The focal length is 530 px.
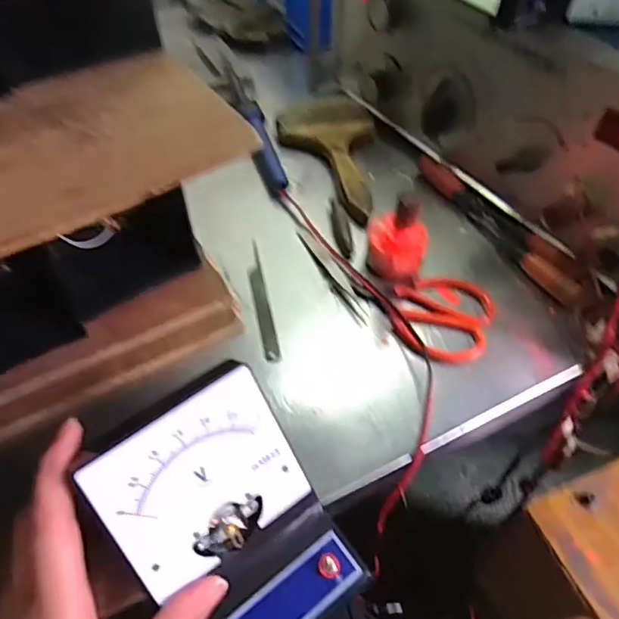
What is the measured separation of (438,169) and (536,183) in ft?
0.34

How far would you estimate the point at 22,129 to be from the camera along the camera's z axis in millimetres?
302

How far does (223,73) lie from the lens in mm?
617

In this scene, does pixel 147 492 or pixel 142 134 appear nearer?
pixel 147 492

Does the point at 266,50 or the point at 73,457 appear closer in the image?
the point at 73,457

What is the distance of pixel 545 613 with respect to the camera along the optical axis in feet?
1.55

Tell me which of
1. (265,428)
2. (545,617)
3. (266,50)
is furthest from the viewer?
(266,50)

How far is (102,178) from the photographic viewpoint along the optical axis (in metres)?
0.28

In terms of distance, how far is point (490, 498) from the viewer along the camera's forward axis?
607 mm

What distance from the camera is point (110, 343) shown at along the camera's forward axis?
1.252 feet

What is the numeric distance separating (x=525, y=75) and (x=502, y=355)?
22.9cm

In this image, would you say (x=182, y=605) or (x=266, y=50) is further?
(x=266, y=50)

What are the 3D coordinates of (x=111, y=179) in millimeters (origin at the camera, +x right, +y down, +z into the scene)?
(-104, -68, 278)

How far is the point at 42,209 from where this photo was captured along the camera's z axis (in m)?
0.26

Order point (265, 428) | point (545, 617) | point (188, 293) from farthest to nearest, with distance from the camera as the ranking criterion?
1. point (545, 617)
2. point (188, 293)
3. point (265, 428)

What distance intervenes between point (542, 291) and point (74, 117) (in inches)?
14.27

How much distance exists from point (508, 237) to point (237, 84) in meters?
0.34

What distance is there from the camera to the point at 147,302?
40.7 centimetres

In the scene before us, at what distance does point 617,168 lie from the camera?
383 mm

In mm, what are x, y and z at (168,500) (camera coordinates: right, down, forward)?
(-67, 91, 253)

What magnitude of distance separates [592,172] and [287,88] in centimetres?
39.5

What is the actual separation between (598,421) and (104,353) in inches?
40.55

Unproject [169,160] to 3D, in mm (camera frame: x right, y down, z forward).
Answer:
(-75, -80, 284)
